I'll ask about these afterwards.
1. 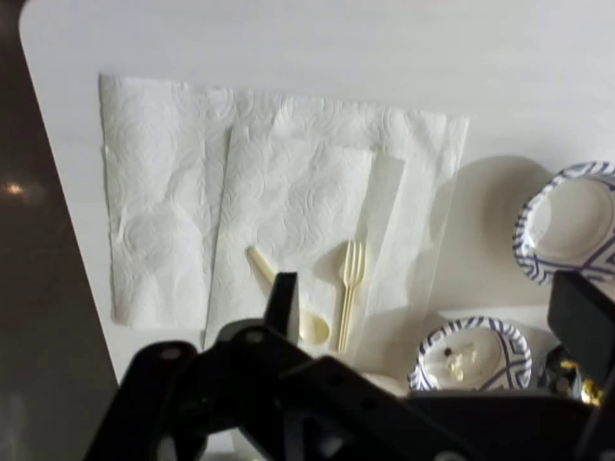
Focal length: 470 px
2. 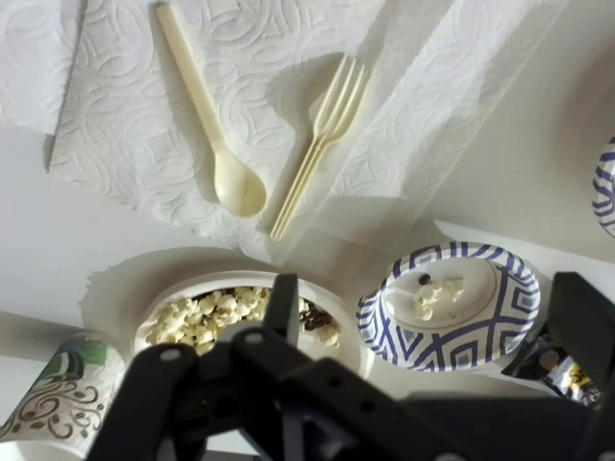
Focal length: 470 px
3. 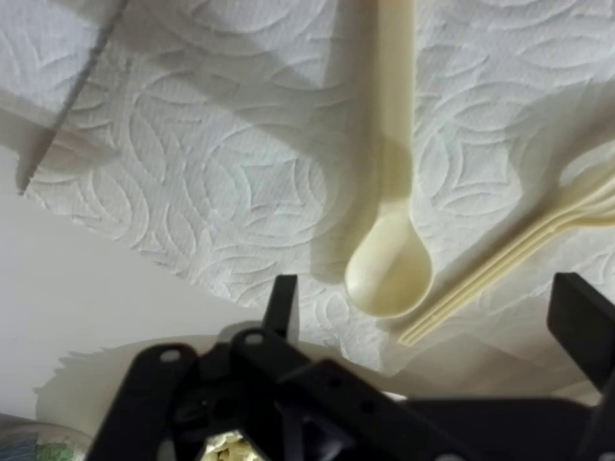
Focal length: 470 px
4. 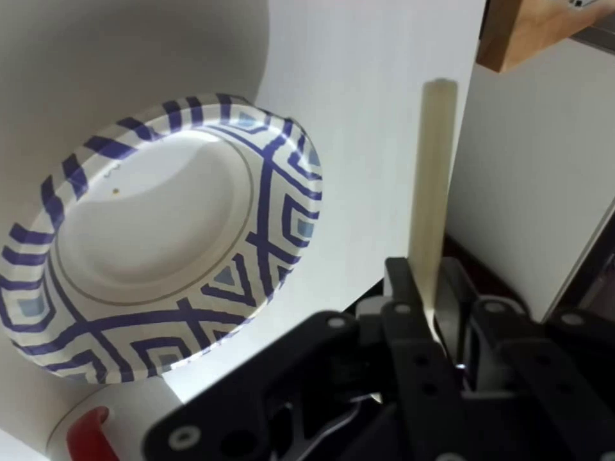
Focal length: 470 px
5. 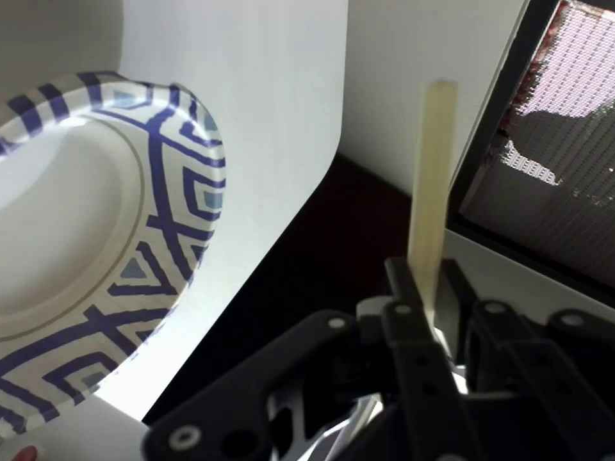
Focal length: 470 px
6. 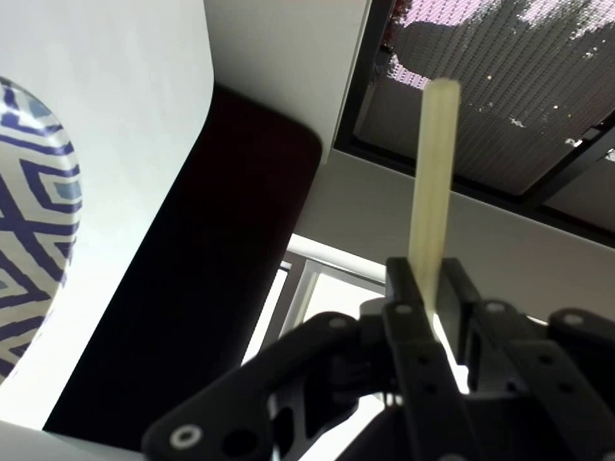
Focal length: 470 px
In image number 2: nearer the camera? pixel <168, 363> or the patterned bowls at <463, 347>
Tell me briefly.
Pixel <168, 363>, by the look of it.
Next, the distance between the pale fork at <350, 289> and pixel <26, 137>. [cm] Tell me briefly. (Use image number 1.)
Around 113.3 cm, point to point.
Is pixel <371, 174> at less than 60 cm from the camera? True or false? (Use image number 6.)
false
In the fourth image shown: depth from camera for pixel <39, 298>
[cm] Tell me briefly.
Depth: 18.1 cm.
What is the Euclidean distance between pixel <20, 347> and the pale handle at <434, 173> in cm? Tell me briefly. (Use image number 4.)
I'd say 16.8 cm.
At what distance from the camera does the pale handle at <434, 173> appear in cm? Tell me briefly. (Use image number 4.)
14.1 cm from the camera.
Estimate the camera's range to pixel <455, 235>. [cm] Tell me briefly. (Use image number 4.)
I'd estimate 106.4 cm.
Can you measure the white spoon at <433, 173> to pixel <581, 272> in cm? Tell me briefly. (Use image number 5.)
Best guess: 109.4 cm.
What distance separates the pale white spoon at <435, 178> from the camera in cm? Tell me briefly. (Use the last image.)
14.3 cm or so.
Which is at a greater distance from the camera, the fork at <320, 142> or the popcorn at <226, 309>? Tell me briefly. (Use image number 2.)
The popcorn is further away.
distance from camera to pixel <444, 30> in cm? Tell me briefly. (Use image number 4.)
30.0 cm, roughly.
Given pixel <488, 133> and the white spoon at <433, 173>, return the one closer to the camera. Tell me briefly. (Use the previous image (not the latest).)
Looks like the white spoon at <433, 173>.
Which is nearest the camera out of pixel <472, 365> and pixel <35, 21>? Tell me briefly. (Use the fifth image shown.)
Going with pixel <472, 365>.
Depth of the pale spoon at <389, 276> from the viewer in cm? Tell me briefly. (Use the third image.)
Estimated at 18.6 cm.
